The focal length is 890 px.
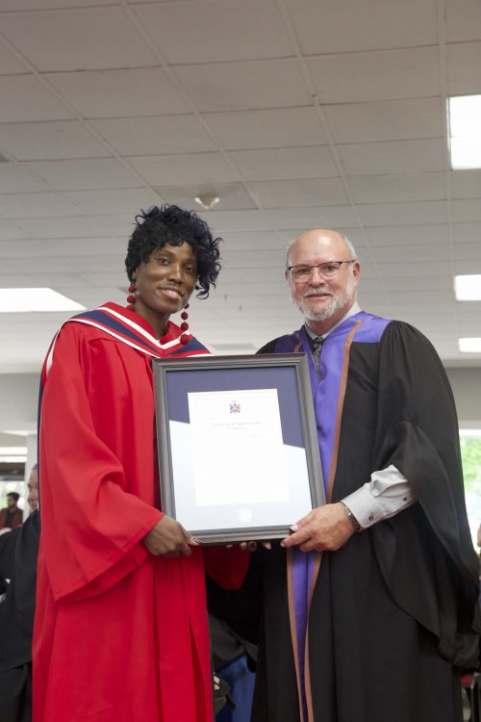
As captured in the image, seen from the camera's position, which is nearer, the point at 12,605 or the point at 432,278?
the point at 12,605

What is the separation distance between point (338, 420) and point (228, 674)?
5.44 feet

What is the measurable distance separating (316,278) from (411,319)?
8.12 meters

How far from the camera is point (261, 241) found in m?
7.50

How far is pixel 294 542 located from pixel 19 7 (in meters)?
2.92

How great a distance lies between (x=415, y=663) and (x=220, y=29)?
9.80 ft

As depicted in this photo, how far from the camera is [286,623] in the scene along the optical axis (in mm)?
2391

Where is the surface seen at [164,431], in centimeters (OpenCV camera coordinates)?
(-20, 18, 228)

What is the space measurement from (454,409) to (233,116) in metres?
3.10

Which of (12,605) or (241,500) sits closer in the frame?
(241,500)

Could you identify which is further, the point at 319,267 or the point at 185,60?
the point at 185,60

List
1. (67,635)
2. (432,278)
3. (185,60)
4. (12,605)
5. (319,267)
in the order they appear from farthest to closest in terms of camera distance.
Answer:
(432,278), (185,60), (12,605), (319,267), (67,635)

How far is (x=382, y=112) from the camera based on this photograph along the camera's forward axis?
5008mm

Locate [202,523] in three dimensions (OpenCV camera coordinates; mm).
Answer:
(-94, 403, 2211)

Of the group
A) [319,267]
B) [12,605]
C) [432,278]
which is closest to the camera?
[319,267]

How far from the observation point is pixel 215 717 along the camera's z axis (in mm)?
3561

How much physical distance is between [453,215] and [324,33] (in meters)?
2.98

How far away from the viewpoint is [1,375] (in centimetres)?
1502

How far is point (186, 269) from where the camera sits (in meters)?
2.62

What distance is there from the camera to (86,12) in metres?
4.01

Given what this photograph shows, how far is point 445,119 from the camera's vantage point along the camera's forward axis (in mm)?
5102

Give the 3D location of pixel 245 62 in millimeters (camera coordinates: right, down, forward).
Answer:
(26, -1485, 4426)

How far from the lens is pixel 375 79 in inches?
181
